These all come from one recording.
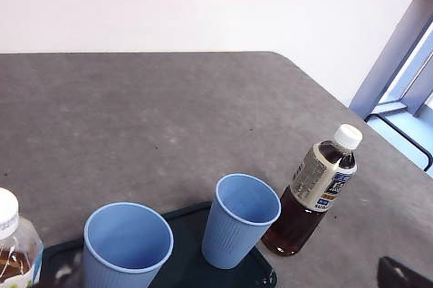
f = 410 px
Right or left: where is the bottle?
right

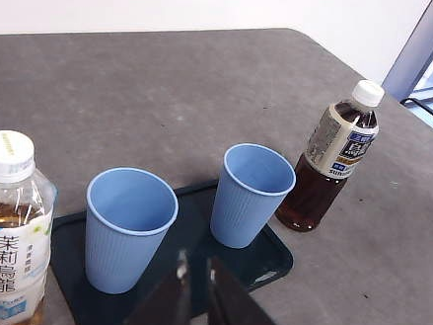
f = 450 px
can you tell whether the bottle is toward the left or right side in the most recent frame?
left

